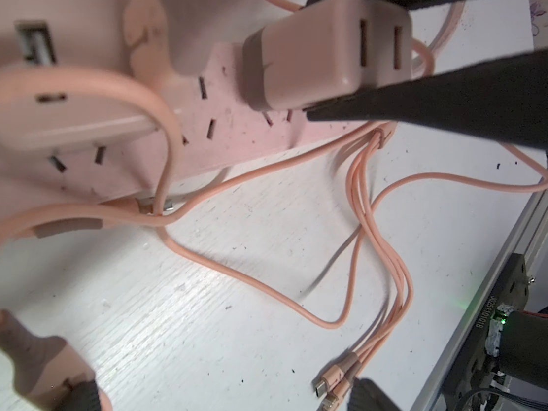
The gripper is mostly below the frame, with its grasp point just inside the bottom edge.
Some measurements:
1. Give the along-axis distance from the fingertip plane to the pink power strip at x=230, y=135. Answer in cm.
6.7 cm
